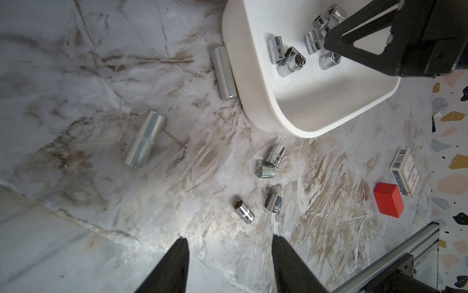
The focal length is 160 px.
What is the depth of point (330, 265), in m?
0.276
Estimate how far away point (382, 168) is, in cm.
34.1
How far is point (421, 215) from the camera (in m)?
0.439
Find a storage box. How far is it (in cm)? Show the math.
Location: (403, 171)
Edges: (397, 152), (412, 194)
Size in the image = √((412 − 397)² + (194 − 152)²) = 45 px
Physical size ≈ 9.5 cm
Distance from the camera = focal length × physical size / size in the image = 160 × 9.5 / 45 = 33.8 cm
